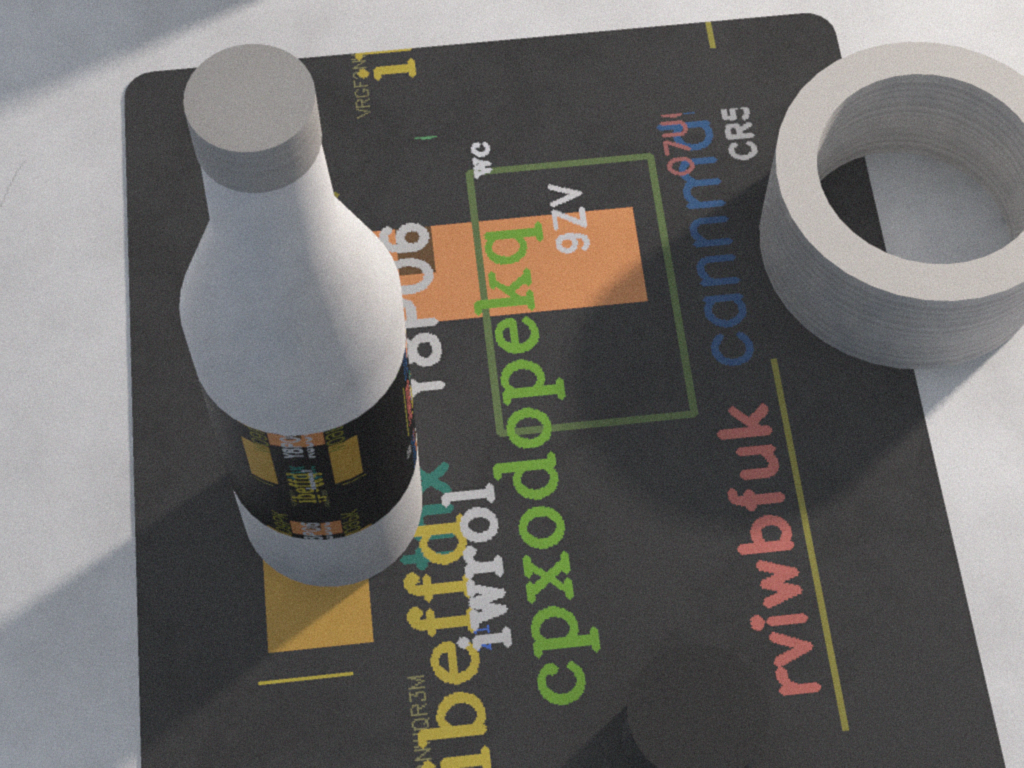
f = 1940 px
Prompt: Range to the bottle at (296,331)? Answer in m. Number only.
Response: 0.497

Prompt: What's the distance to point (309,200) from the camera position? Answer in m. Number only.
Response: 0.464

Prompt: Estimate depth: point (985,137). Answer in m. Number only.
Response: 0.684

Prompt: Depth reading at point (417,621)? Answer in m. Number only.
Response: 0.629

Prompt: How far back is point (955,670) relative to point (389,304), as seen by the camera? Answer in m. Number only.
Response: 0.104

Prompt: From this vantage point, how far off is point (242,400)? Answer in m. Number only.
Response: 0.519

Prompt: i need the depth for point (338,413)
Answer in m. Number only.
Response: 0.527

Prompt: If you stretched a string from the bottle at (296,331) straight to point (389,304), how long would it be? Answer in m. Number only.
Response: 0.032

